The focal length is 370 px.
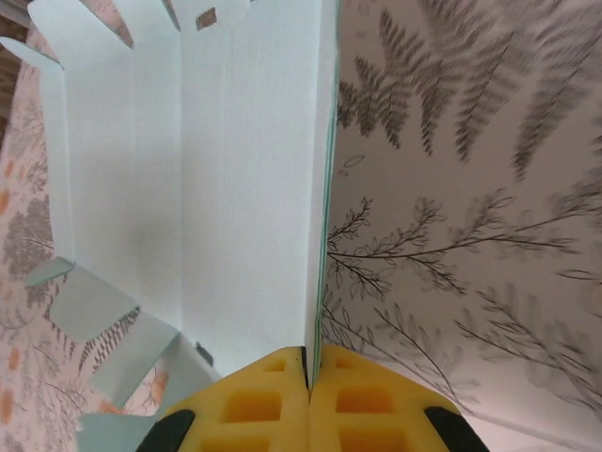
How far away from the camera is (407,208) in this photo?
133 millimetres

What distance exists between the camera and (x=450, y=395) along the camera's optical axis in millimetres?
115

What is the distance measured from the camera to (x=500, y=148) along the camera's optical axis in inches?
4.64

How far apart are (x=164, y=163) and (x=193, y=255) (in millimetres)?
50

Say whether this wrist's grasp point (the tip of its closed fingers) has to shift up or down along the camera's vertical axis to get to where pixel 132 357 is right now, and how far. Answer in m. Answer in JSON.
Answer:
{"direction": "down", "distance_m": 0.034}

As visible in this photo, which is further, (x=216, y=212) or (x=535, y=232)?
(x=216, y=212)

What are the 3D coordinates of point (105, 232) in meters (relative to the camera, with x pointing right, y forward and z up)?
(-0.124, 0.229, -0.004)

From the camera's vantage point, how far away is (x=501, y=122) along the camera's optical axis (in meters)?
0.12

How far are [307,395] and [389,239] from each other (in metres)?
0.08

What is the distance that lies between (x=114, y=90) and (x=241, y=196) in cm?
12.1

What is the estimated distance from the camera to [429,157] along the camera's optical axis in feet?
0.43

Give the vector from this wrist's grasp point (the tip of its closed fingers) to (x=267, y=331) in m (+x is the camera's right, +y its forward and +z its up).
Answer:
(-0.014, 0.038, -0.002)

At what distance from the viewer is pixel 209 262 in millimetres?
163

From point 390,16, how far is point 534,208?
9.6 centimetres

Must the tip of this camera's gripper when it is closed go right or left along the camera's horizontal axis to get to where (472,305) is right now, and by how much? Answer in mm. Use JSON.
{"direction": "right", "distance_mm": 52}

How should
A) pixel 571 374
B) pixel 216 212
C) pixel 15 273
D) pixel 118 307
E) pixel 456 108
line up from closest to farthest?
pixel 571 374 → pixel 456 108 → pixel 216 212 → pixel 118 307 → pixel 15 273

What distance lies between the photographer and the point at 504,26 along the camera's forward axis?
0.12m

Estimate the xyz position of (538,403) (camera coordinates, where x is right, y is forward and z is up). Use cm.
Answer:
(6.6, 10.2, -5.0)

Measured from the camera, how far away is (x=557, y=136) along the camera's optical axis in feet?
0.36

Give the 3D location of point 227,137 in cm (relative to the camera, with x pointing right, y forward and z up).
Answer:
(-3.0, 14.4, 3.5)

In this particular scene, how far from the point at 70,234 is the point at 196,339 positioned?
0.15m

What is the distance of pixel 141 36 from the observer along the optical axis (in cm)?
17.6

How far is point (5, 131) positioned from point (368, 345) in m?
0.54

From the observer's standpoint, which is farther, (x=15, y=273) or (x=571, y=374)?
(x=15, y=273)

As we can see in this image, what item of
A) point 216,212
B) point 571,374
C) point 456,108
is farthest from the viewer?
point 216,212

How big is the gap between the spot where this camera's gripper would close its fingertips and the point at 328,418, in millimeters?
34

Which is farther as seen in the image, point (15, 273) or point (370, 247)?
point (15, 273)
